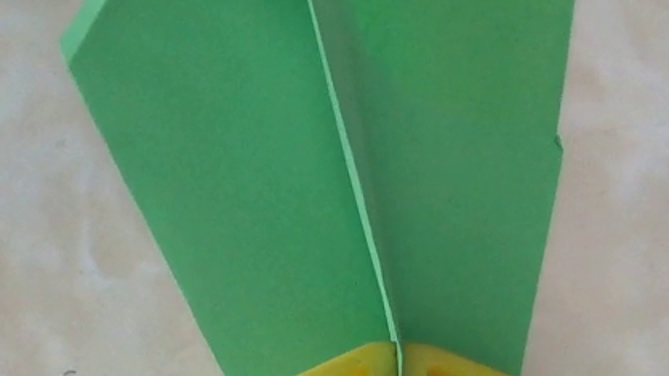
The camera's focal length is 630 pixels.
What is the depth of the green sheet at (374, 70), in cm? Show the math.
Real size ≈ 9.6 cm
Edge pixels: (68, 33), (559, 93)
Apparent size = √((559 - 68)² + (93 - 33)²) = 495 px
Depth = focal length × real size / apparent size = 630 × 9.6 / 495 = 12.2 cm
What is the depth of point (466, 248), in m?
0.11
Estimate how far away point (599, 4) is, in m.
0.13
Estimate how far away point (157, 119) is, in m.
0.12
